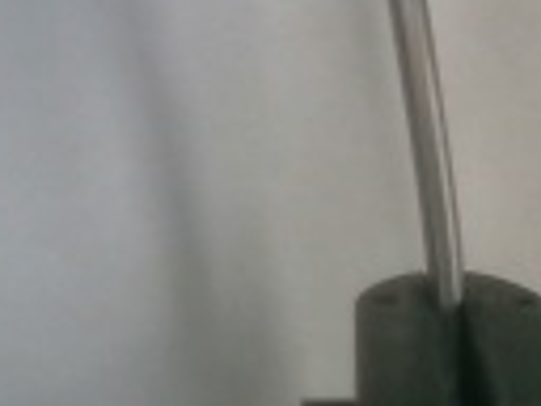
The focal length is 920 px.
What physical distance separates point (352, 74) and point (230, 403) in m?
0.057

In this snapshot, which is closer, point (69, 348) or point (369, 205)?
point (69, 348)

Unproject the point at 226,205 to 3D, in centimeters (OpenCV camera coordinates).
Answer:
(-0.6, 0.0, 13.5)

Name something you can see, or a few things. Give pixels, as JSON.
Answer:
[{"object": "fork", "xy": [416, 52]}]

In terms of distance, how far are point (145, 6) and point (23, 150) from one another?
0.097 ft

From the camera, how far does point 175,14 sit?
14.2cm

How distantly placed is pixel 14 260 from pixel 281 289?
37 mm

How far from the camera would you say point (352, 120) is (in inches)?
5.82

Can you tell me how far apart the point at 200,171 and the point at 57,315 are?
0.029 m

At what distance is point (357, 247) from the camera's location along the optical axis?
0.141 m

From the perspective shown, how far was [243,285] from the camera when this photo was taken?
0.133 m

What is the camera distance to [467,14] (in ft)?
0.534

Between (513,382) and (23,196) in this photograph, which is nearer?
(513,382)

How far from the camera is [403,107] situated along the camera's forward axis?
152 mm

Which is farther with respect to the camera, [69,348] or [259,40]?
[259,40]

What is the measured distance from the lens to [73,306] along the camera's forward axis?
0.124 metres

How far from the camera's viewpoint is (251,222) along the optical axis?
13.6 cm

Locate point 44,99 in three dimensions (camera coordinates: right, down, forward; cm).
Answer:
(-3.0, -1.4, 13.1)
